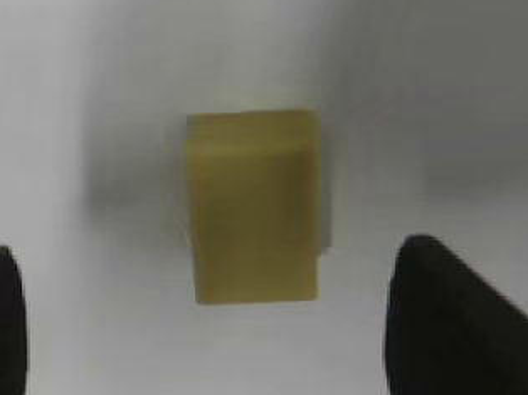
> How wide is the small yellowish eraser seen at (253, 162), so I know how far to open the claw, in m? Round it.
0.02 meters
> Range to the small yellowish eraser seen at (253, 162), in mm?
126 millimeters
